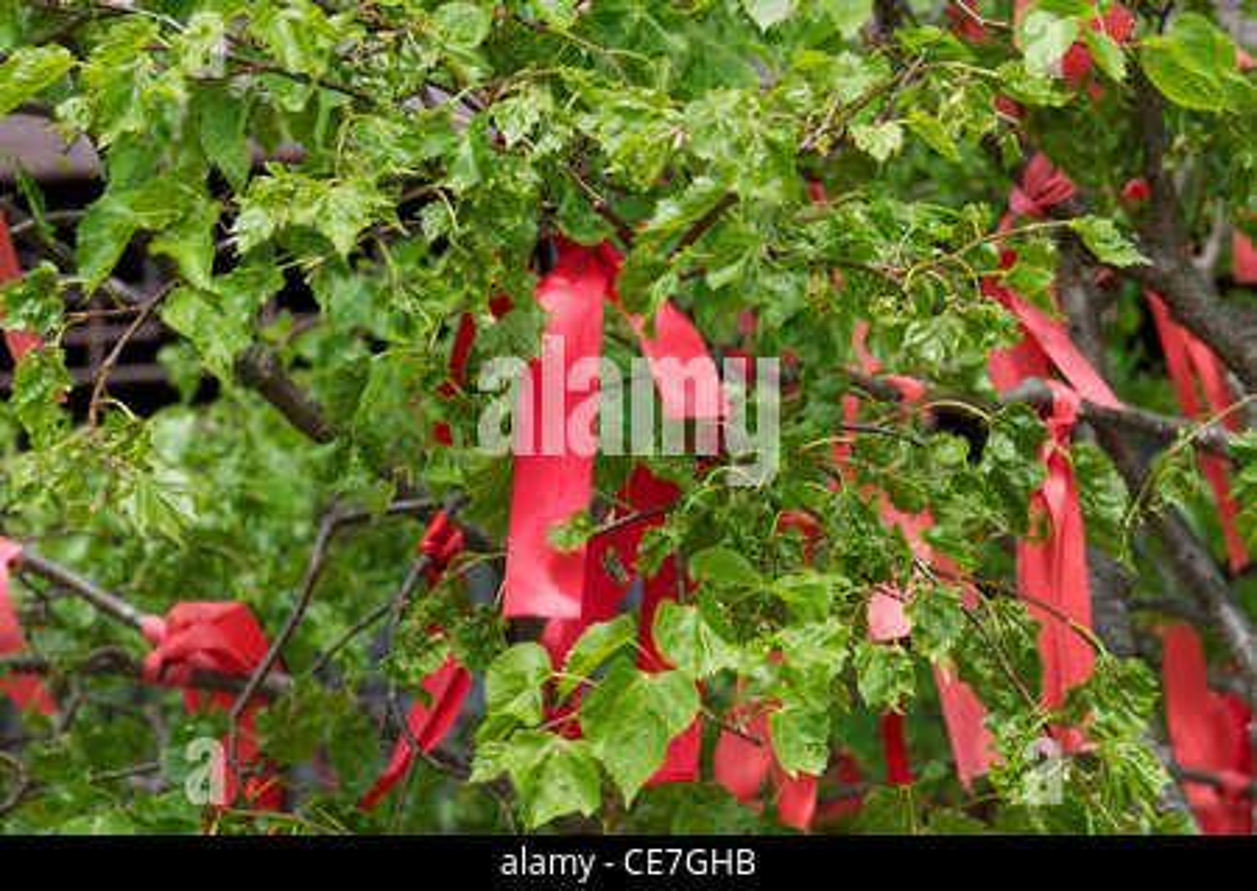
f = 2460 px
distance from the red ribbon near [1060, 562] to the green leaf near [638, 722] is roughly forty-five centimetres
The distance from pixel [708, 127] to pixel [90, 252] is thirty-four centimetres.
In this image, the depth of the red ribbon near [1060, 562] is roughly one hundred fifty-six centimetres.
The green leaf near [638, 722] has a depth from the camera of one hundred twenty centimetres.
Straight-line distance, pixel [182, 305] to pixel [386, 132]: fourteen centimetres.
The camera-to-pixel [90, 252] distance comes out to one hundred thirty centimetres.
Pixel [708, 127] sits one hundred nineteen centimetres from the camera.
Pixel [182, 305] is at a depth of one hundred twenty-seven centimetres.
